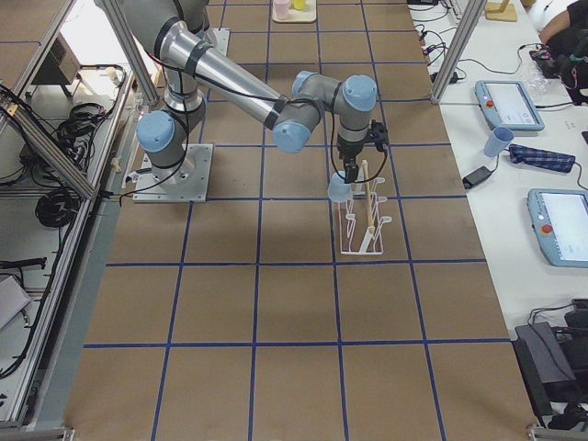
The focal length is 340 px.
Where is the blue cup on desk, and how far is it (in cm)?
(500, 137), 131.0 cm
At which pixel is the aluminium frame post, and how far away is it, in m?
(470, 20), 1.101 m
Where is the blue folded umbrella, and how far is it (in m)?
(550, 160), 1.306 m
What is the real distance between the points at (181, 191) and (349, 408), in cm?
84.9
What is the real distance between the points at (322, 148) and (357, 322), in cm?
65.6
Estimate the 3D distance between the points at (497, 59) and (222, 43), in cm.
134.3
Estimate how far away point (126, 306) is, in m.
1.00
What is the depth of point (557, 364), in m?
0.90
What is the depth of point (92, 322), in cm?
98.0
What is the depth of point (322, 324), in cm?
97.3
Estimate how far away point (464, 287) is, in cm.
102.1
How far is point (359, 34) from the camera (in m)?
1.66
